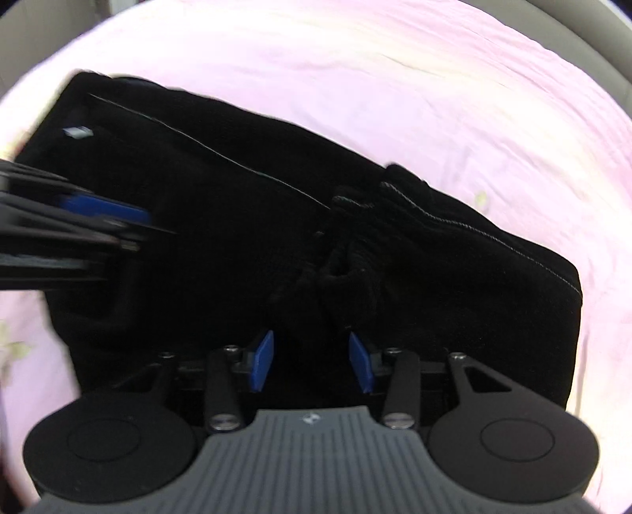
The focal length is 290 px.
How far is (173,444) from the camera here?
1.87 inches

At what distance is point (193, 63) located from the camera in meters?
0.27

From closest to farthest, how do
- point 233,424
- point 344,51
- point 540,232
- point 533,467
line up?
1. point 533,467
2. point 233,424
3. point 540,232
4. point 344,51

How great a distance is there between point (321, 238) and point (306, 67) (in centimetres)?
23.5

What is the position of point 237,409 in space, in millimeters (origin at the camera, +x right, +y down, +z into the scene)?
(-19, 34, 62)

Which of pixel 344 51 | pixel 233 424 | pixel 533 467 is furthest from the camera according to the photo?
pixel 344 51

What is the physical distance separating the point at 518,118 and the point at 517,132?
3.8 centimetres

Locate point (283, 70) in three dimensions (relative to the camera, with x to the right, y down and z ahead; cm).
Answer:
(-3.8, -20.9, 26.3)

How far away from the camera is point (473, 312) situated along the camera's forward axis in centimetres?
13.8

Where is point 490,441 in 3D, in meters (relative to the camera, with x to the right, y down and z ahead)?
(0.036, 0.037, 0.046)

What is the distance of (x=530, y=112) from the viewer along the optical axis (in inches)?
10.91

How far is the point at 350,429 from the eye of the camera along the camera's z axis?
0.180 ft

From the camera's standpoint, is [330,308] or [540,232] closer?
[330,308]

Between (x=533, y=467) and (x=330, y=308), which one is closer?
(x=533, y=467)

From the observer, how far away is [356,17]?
0.37 metres

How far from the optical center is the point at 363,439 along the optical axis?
0.05 meters

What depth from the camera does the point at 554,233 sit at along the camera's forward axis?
0.645 ft

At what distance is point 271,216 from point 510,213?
185 millimetres

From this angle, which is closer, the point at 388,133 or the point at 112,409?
the point at 112,409

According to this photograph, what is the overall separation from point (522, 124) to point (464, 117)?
9.6cm

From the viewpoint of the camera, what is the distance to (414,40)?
0.34m

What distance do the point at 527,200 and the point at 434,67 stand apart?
8.74 inches
